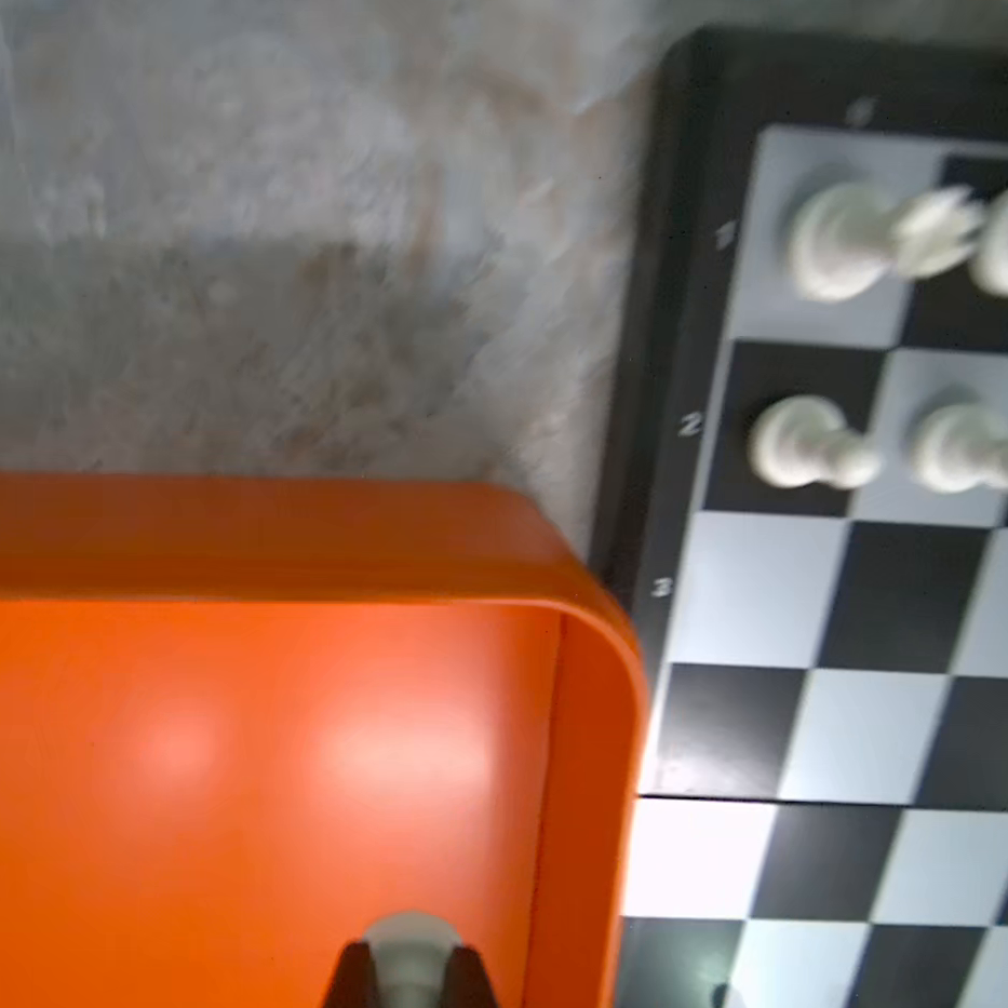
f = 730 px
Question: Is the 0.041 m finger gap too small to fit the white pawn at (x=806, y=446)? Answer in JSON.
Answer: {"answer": false}

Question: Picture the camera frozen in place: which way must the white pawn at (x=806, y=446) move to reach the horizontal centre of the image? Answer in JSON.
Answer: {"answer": "left"}

